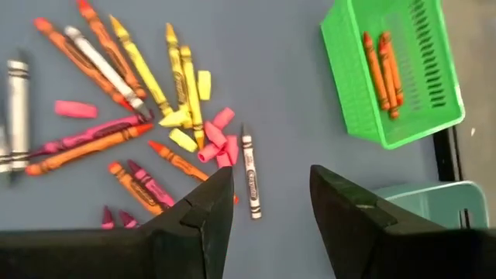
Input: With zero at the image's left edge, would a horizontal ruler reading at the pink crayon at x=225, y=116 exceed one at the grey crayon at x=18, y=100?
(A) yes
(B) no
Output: A
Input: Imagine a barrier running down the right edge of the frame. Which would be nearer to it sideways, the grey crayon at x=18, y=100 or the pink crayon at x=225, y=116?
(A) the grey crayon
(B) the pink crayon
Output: B
